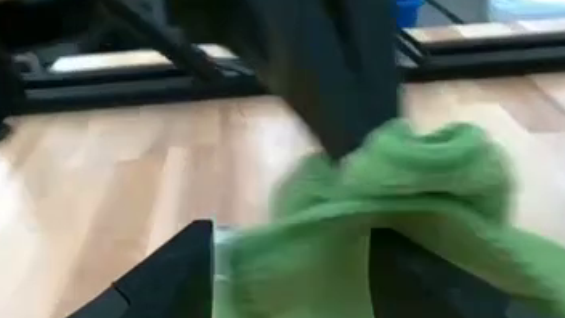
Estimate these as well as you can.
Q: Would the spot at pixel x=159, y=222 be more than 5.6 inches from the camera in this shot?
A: Yes.
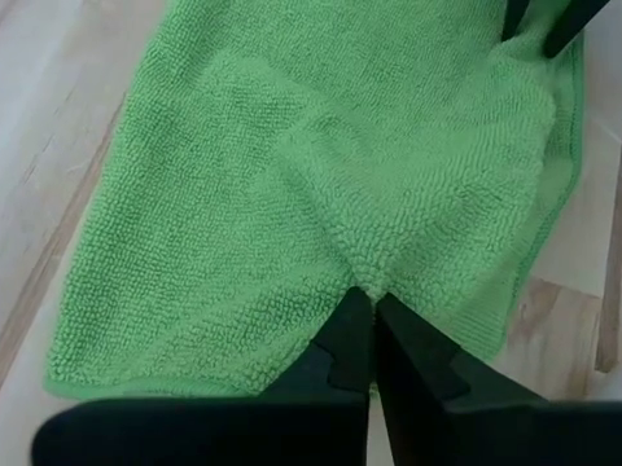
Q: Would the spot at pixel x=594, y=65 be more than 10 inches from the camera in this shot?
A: No.
